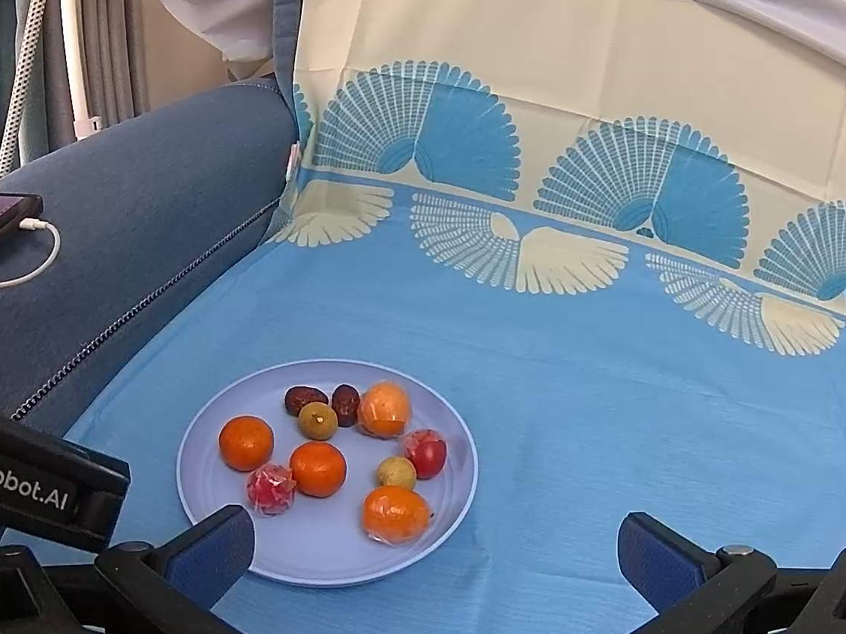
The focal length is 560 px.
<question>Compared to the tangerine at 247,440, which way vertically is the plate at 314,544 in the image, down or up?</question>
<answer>down</answer>
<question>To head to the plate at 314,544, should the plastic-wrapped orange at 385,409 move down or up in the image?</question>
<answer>down</answer>
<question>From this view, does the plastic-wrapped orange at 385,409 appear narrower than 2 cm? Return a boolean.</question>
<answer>false</answer>
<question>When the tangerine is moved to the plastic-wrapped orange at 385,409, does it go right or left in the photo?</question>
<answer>right</answer>
